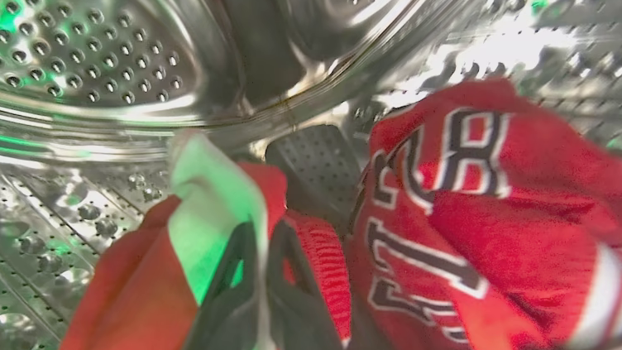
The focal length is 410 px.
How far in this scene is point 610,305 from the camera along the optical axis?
0.16 metres

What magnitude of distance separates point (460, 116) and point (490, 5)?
0.538 ft

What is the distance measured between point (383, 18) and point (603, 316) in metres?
0.27

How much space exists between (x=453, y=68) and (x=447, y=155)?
6.75 inches

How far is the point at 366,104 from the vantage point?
378 mm

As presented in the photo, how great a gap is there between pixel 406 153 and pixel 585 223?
8.7 centimetres

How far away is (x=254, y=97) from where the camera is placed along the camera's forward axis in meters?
0.38

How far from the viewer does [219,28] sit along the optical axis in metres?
0.33

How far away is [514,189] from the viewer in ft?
0.63

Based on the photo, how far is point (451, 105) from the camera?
239 mm

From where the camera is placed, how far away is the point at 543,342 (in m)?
0.16

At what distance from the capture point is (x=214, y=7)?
31.5 centimetres

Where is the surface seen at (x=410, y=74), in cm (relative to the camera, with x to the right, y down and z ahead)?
(8.5, -8.6, 37.4)

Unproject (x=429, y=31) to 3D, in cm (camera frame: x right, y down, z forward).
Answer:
(9.8, -12.0, 36.3)

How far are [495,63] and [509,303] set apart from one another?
224 mm

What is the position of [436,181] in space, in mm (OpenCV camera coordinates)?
(60, 4, 207)

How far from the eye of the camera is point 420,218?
20.4 centimetres
